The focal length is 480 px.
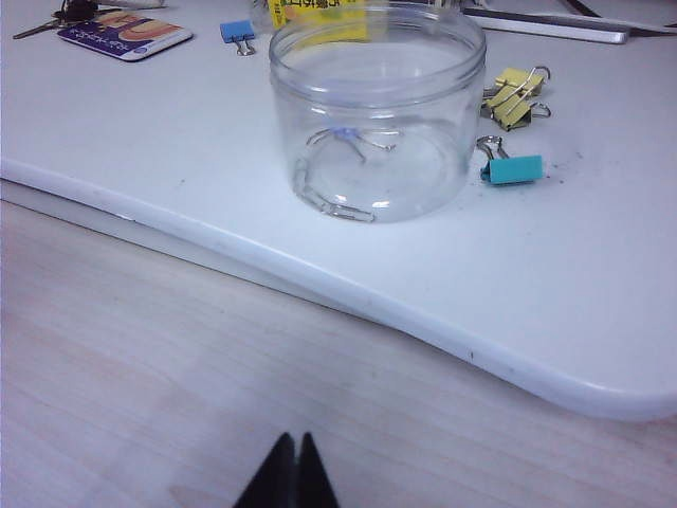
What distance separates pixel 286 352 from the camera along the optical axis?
0.825 feet

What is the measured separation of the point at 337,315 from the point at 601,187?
5.91 inches

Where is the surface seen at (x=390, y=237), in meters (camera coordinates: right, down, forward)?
(0.022, -0.007, 0.224)

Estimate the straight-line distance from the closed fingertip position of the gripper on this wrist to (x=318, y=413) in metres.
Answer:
0.14

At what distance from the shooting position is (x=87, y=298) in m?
0.28

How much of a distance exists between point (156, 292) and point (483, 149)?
206 millimetres

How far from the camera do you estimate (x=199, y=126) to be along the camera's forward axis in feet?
1.00

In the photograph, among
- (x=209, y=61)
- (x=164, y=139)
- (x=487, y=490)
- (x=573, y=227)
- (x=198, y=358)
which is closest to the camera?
(x=487, y=490)

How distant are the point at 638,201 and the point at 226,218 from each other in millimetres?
200

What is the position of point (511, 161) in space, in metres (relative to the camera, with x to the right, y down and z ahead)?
(0.082, -0.045, 0.237)

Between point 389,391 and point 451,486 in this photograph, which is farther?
point 389,391

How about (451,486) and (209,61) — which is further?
(209,61)

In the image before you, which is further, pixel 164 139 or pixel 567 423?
pixel 164 139

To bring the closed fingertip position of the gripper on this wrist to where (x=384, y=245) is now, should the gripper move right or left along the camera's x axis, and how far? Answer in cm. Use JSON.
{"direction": "right", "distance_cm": 2.7}

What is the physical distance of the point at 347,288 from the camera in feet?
0.67

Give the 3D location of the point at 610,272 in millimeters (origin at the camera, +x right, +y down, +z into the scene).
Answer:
(111, 8, 202)

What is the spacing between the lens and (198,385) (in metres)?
0.24

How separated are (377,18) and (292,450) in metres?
0.23

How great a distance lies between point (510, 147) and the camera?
0.27m

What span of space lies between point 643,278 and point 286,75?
0.17 m

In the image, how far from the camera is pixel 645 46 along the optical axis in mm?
371

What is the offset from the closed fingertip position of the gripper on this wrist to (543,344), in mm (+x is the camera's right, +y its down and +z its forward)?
(82, -3, 83)

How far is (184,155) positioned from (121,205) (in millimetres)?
48

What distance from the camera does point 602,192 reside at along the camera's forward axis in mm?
239

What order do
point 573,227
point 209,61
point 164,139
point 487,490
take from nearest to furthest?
point 487,490 < point 573,227 < point 164,139 < point 209,61

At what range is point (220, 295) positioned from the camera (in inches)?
11.09

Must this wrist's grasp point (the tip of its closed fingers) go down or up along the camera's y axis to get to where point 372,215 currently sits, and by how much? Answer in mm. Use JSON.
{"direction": "up", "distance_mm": 55}
